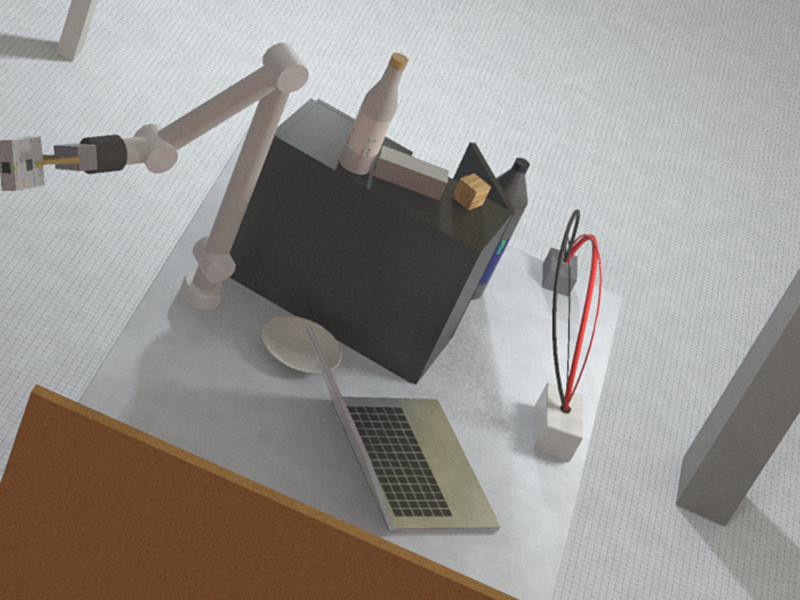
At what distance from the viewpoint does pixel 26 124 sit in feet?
16.421

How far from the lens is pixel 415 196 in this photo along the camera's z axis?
344.9cm

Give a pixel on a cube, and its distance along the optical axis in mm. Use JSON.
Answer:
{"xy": [471, 191], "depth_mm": 3462}

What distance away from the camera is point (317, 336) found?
355.1 centimetres

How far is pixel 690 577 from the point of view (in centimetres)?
456.1

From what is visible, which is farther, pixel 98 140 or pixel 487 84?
pixel 487 84

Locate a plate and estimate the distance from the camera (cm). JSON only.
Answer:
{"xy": [297, 344], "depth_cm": 352.7}

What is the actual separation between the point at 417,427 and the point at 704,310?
221.3cm

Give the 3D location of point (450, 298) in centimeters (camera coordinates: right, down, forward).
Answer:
(9.0, -0.3, 344.9)

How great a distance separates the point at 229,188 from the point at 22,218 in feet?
4.781

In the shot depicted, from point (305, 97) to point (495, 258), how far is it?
194.2cm

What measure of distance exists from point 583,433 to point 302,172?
2.384ft

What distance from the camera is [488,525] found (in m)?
3.318

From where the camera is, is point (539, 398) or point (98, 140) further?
point (539, 398)

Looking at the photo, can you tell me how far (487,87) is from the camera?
6046 millimetres

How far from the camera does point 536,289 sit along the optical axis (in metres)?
3.956

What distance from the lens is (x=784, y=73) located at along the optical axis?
6.917 m

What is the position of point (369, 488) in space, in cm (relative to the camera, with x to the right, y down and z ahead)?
(-5.2, 31.9, 329.7)

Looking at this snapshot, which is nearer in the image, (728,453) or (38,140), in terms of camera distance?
(38,140)
